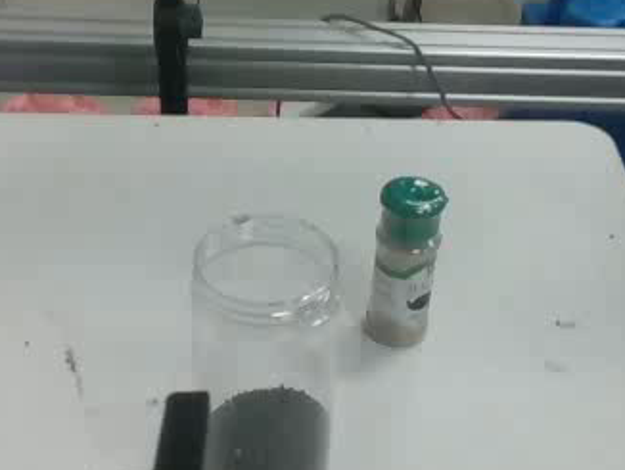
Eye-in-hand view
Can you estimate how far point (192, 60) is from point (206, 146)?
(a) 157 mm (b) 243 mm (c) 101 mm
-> (b)
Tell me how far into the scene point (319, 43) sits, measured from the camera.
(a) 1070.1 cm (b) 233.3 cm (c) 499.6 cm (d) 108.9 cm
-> (d)
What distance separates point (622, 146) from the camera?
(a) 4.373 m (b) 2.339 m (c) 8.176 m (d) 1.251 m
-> (d)
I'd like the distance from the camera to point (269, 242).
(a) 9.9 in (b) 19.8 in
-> (b)
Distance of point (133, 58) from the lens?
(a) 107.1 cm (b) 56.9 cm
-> (a)
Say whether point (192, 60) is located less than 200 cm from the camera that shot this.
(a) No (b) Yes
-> (b)
